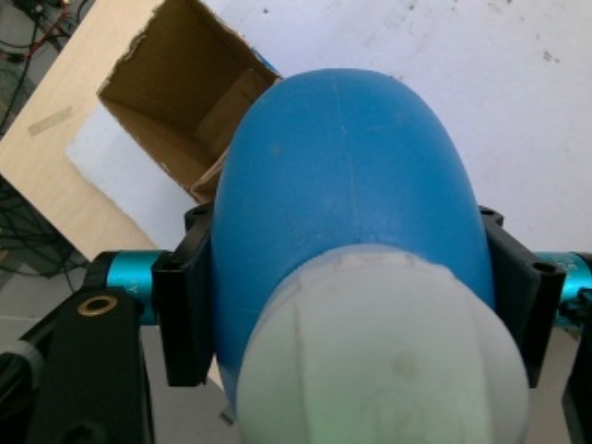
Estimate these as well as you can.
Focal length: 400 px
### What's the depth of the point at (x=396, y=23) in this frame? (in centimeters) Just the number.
39.6

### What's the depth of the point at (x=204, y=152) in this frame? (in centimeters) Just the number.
41.5

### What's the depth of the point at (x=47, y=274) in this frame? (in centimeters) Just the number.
117.0

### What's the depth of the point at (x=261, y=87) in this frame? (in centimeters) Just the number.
42.9

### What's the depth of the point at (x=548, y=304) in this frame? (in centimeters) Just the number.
7.3

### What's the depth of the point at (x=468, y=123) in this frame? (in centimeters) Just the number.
38.9

